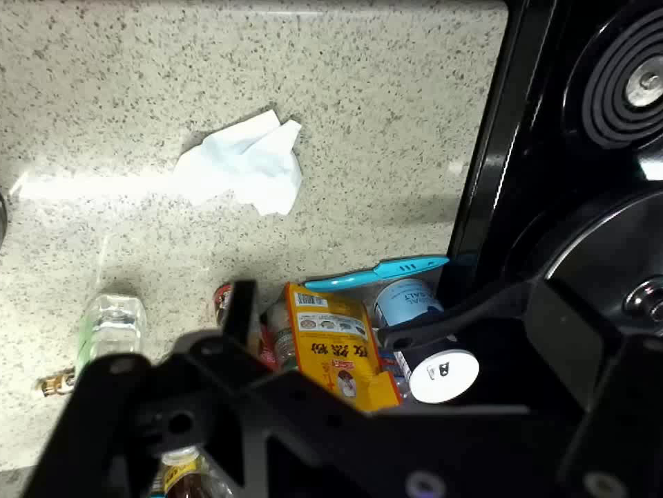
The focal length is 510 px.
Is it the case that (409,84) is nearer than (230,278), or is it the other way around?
(409,84)

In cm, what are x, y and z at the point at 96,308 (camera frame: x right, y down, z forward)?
(-26.2, 6.7, 55.1)

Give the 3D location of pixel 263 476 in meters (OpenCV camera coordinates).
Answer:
(-0.013, 0.044, 0.097)

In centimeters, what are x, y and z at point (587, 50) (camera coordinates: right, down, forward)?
(24.6, -19.2, 50.5)

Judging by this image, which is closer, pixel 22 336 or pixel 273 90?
pixel 273 90

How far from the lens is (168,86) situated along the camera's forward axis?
1.522 ft

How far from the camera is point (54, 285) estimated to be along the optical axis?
0.55 meters

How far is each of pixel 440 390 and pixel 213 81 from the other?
430mm

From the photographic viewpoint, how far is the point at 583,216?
572 millimetres

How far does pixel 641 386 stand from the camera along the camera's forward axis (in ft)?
0.32

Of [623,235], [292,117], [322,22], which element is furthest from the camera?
[623,235]

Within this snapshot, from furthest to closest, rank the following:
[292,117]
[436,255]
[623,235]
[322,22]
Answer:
[436,255] → [623,235] → [292,117] → [322,22]

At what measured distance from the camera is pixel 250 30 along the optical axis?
45.8 cm

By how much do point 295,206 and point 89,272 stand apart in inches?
9.55

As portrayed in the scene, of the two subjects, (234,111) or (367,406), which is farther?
(367,406)

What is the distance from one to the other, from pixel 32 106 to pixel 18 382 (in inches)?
14.21

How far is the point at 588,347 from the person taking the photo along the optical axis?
0.438 feet

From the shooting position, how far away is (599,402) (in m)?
0.09

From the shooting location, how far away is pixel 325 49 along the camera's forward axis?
487 millimetres

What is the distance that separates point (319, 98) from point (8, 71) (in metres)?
0.28

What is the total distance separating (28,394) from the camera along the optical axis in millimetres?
624

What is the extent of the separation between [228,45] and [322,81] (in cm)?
9.8

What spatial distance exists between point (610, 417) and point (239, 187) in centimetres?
48.6
